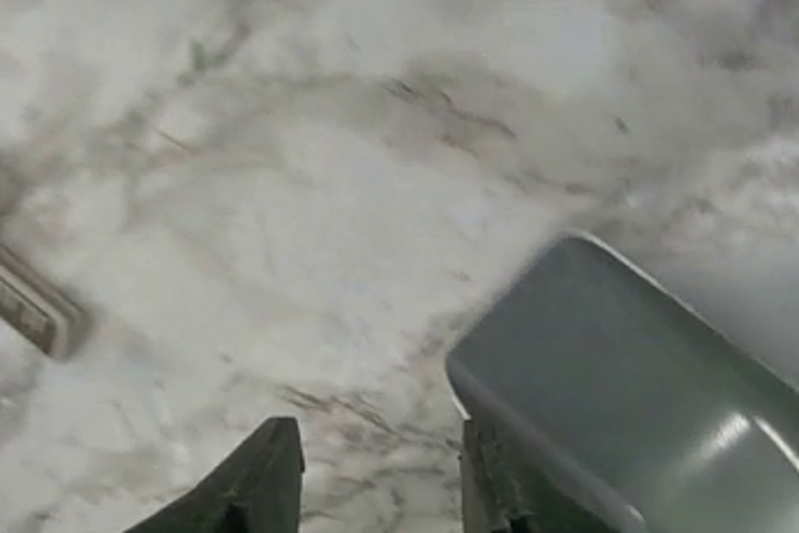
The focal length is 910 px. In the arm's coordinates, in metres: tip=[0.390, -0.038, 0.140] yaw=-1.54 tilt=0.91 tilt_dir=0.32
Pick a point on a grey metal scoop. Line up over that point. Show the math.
Grey metal scoop: at (652, 418)
Going straight down, the gripper lands at: (526, 383)
Offset right in the picture ~ 0.033 m
Offset up in the picture ~ -0.009 m
Picture right, in the arm's axes = (cos(yaw), sin(yaw)) = (cos(-1.54), sin(-1.54)) = (0.031, -1.000)
Picture up, in the arm's axes = (-sin(yaw), cos(yaw)) = (1.000, 0.031)
Move = offset right * picture right + offset up * picture up = 0.033 * (0.031, -1.000) + (-0.009) * (1.000, 0.031) = (-0.008, -0.033) m
New position = tip + move = (0.390, -0.038) + (-0.008, -0.033) = (0.382, -0.071) m
Length of the move = sqrt((-0.008)**2 + (-0.033)**2) = 0.034 m
Lined up before the move (within 0.02 m)? 0.034 >= 0.02, so no
